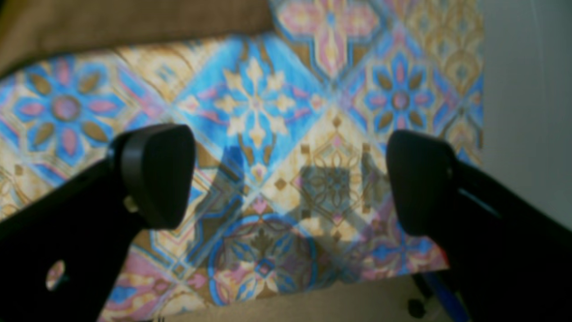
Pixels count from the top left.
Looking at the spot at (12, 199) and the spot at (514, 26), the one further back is the spot at (514, 26).
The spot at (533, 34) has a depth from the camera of 0.24 m.
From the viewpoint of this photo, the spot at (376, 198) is 0.21 m away.
